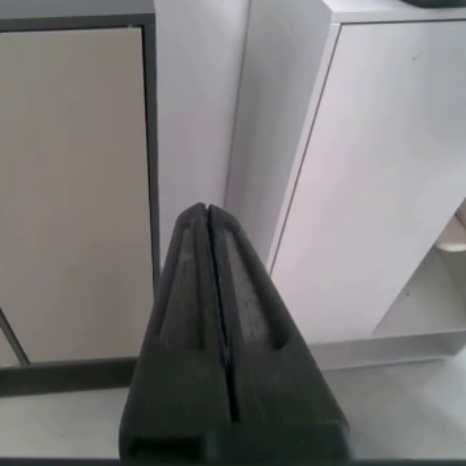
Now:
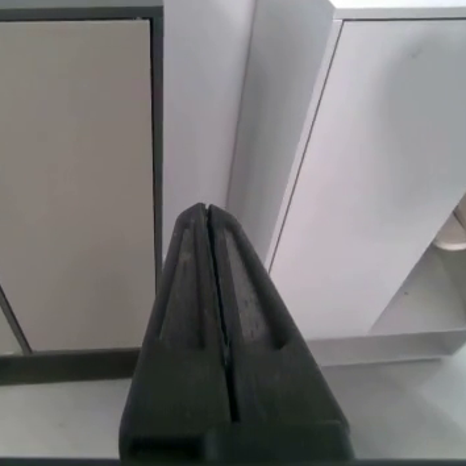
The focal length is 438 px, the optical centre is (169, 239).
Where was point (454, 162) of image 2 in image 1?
[456, 164]
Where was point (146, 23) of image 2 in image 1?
[138, 30]
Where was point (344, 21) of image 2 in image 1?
[342, 25]
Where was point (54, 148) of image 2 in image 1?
[46, 160]
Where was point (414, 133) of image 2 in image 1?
[415, 136]
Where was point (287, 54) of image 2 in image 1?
[284, 58]
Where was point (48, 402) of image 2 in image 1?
[47, 412]
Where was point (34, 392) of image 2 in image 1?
[34, 403]
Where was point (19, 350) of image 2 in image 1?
[16, 362]
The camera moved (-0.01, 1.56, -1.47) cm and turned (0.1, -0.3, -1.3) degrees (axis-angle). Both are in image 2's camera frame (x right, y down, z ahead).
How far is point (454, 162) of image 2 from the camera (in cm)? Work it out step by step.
In image 1: (456, 164)
Lens distortion: small
Corrected for the turn = (456, 164) rotated by (-0.1, 0.3, 1.3) degrees = (461, 171)
Disparity in y = 171 - 162 = 9 px, too small to triangulate
Estimated depth ≈ 60.9 cm
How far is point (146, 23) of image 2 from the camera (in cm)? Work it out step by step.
In image 1: (138, 30)
Lens distortion: small
Corrected for the turn = (138, 30) rotated by (-0.1, 0.3, 1.3) degrees = (145, 30)
Disparity in y = 30 - 23 = 7 px, too small to triangulate
Estimated depth ≈ 43.0 cm
